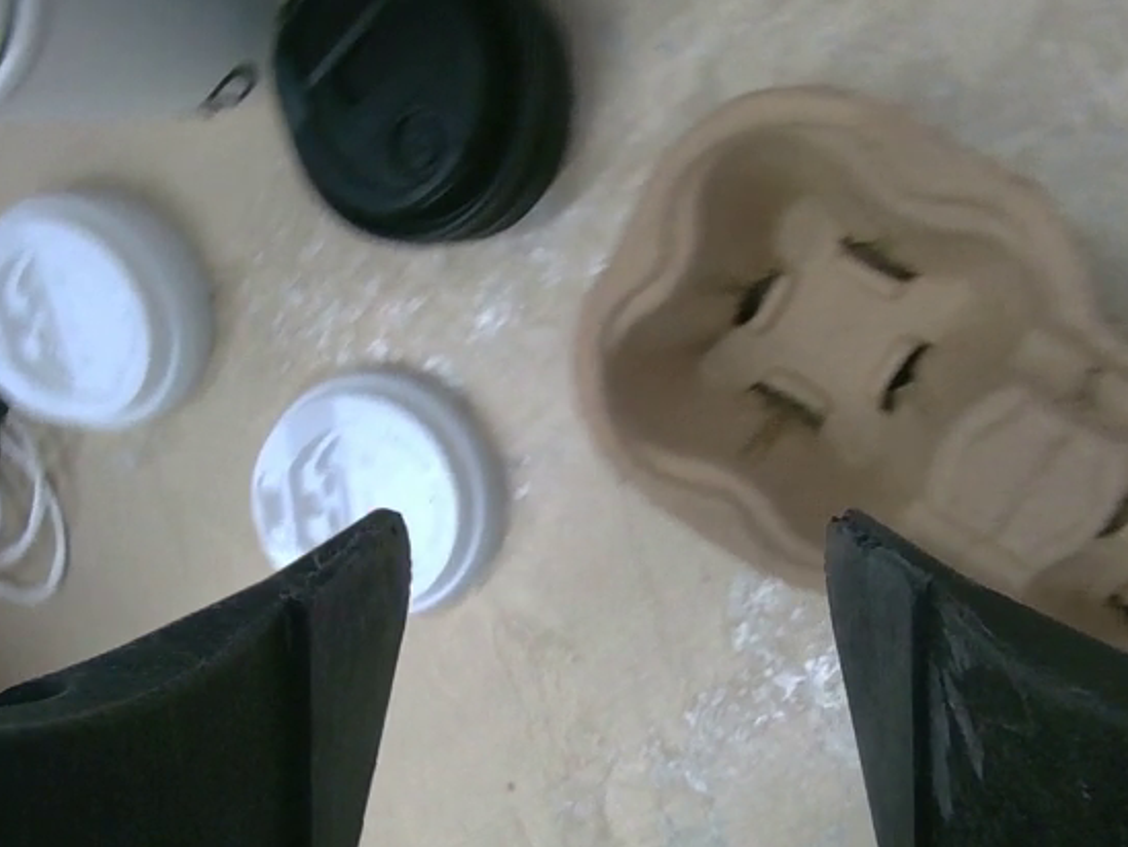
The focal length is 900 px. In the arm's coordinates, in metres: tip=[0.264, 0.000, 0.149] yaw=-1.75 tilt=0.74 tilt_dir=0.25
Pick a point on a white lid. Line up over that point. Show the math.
White lid: pixel (377, 445)
Going straight down, the gripper lands at: (750, 413)
Gap right in the picture: about -0.134 m
Gap up in the picture: about -0.024 m
Picture right, in the arm's axes = (cos(yaw), sin(yaw)) = (cos(-1.75), sin(-1.75)) = (-0.178, -0.984)
Picture up, in the arm's axes = (-sin(yaw), cos(yaw)) = (0.984, -0.178)
Move = gap right * picture right + gap up * picture up = -0.134 * (-0.178, -0.984) + (-0.024) * (0.984, -0.178) = (0.000, 0.136) m
New position = tip + move = (0.264, 0.000) + (0.000, 0.136) = (0.264, 0.136) m
Length of the move = sqrt(0.000^2 + 0.136^2) = 0.136 m
Lined up before moving (within 0.02 m)? 0.136 >= 0.02, so no
